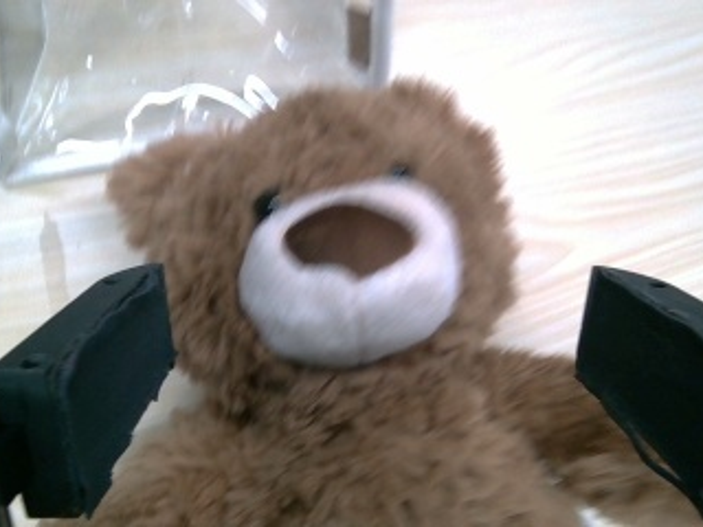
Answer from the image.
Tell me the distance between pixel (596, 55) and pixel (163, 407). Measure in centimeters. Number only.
33.5
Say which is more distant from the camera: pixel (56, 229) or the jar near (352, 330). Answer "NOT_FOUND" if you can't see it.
NOT_FOUND
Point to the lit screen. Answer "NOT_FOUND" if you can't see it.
NOT_FOUND
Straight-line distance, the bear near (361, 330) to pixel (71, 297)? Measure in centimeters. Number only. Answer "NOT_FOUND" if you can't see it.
14.8
